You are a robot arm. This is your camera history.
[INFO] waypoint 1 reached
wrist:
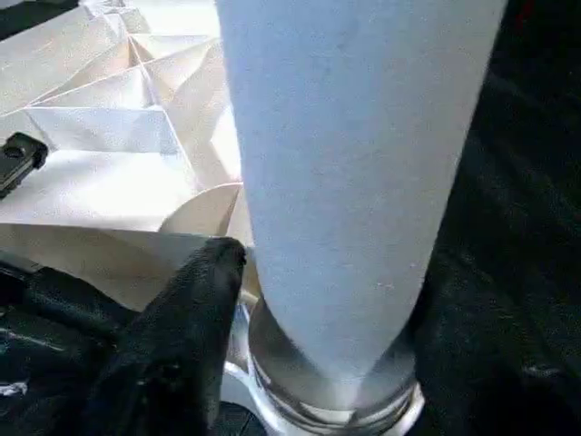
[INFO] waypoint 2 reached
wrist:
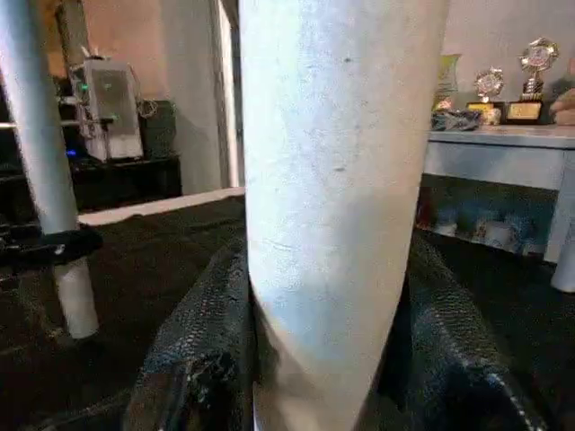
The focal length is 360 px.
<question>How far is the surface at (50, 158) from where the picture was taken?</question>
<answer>approx. 310 millimetres</answer>
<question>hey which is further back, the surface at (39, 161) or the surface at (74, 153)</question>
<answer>the surface at (74, 153)</answer>
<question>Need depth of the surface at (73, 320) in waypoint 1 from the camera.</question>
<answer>approx. 162 millimetres</answer>
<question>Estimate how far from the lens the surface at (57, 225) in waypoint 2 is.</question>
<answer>approx. 323 millimetres</answer>
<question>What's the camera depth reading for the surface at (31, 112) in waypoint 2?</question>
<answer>approx. 295 millimetres</answer>
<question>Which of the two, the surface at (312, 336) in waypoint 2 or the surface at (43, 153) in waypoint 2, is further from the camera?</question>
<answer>the surface at (43, 153) in waypoint 2</answer>
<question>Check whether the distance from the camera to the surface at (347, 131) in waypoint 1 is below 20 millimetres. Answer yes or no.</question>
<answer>no</answer>
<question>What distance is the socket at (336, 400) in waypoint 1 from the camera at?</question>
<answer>approx. 89 millimetres</answer>
